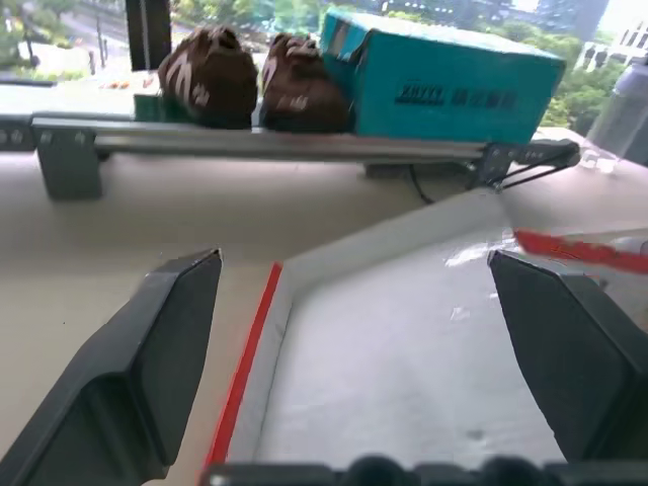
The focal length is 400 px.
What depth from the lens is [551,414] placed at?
0.242 ft

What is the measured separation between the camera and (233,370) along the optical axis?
0.745ft

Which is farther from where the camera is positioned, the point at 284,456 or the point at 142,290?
the point at 284,456

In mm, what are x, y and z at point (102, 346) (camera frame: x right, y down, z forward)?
(-35, 16, 62)

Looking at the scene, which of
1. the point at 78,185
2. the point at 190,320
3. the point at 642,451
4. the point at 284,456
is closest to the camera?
the point at 642,451

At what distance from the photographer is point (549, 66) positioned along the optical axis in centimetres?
40.4

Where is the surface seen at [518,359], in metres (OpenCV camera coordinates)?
(0.042, 0.025, 0.086)

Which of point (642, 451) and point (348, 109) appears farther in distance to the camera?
point (348, 109)

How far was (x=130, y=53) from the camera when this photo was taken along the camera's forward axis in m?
0.64

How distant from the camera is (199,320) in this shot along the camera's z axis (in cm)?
8.7

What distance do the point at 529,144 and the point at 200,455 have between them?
0.46 meters

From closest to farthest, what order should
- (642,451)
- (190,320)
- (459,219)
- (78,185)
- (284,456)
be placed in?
(642,451) → (190,320) → (284,456) → (459,219) → (78,185)

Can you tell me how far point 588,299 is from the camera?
7.1 cm

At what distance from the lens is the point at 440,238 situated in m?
0.25

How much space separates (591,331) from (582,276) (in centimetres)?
1.5

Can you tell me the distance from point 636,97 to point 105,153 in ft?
2.34

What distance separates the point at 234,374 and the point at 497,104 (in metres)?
0.37

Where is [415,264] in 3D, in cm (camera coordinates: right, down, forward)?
(5.8, 1.2, 25.3)

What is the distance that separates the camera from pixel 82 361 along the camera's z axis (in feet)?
0.20

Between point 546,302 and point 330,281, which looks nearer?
point 546,302

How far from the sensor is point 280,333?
0.846 feet

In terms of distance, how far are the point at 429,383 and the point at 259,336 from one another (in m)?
0.11

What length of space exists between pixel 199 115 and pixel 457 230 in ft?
0.73
